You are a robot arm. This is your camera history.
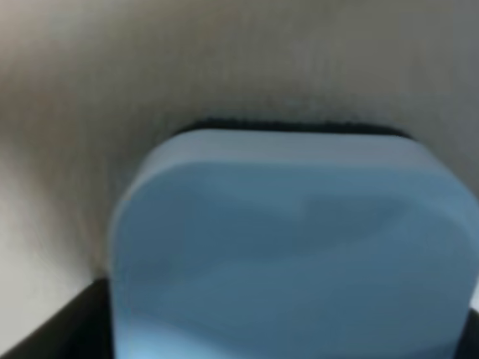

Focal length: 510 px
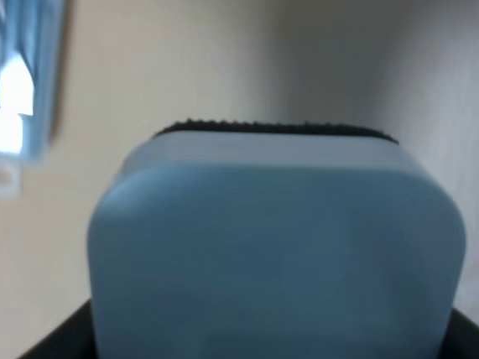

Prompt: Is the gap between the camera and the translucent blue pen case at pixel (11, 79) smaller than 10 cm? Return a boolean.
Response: false

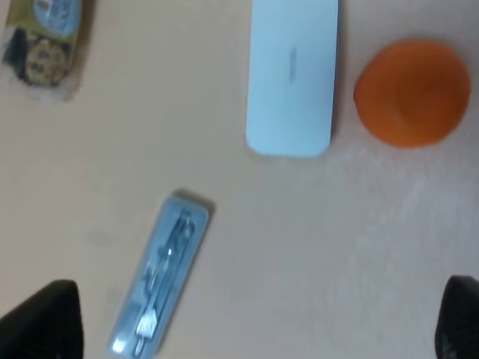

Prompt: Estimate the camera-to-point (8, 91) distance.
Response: 36.8 cm

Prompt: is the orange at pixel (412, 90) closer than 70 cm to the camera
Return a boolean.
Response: true

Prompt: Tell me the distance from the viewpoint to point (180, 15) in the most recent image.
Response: 36.5 cm

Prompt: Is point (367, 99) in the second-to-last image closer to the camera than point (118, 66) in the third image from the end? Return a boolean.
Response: false

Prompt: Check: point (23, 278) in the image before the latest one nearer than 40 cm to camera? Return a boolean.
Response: true

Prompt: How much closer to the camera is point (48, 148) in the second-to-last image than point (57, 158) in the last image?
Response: 17.1 cm

